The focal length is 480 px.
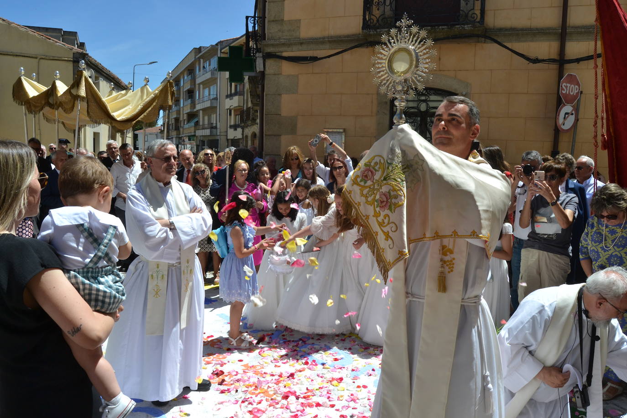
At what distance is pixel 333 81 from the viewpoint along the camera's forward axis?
10.7 meters

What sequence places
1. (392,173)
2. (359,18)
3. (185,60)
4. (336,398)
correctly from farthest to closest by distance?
(185,60), (359,18), (336,398), (392,173)

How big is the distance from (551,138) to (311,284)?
652cm

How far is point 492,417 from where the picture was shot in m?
2.40

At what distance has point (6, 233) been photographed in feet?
5.46

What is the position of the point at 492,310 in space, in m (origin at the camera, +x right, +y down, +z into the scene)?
(1.97, 1.12, 5.29)

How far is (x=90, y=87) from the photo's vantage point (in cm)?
737

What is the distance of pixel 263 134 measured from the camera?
37.4 ft

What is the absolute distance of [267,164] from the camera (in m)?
9.73

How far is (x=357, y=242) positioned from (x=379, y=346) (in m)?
1.16

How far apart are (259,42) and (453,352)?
11.8 meters

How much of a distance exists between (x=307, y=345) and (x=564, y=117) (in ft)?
22.0

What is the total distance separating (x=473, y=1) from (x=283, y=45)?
13.5 feet

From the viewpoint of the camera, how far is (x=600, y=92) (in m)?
9.16

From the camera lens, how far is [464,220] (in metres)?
2.22

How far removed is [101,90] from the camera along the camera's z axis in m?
25.8

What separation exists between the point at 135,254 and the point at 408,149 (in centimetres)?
687

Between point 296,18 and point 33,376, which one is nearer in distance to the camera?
point 33,376

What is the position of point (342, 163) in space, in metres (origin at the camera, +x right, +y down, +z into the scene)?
(0.39, -0.61, 6.35)

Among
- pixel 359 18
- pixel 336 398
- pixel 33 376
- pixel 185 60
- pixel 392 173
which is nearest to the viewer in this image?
pixel 33 376

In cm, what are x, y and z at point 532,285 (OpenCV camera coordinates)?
(238, 83, 520)

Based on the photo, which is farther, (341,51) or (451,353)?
(341,51)

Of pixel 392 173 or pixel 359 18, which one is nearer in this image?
pixel 392 173
